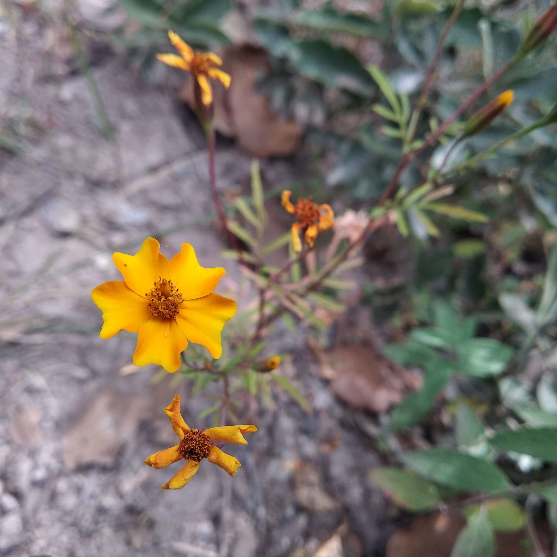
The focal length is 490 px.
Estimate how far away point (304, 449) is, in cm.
17.6
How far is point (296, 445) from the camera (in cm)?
17.6
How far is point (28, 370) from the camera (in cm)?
15.4
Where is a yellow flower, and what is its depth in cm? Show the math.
Location: (164, 305)
Edge pixels: (100, 284), (225, 322)
Apparent size = √((225 − 100)² + (322 − 284)²) = 131 px
Physical size ≈ 2.6 cm
Depth = focal length × physical size ÷ apparent size = 490 × 2.6 ÷ 131 = 9.7 cm
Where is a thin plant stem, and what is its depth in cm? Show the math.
Location: (444, 127)
Edge pixels: (379, 204), (517, 54)
Apparent size = √((517 − 379)² + (204 − 54)²) = 204 px
Physical size ≈ 4.8 cm
Depth = focal length × physical size ÷ apparent size = 490 × 4.8 ÷ 204 = 11.5 cm
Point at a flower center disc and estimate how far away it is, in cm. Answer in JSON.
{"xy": [164, 299], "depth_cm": 9.9}
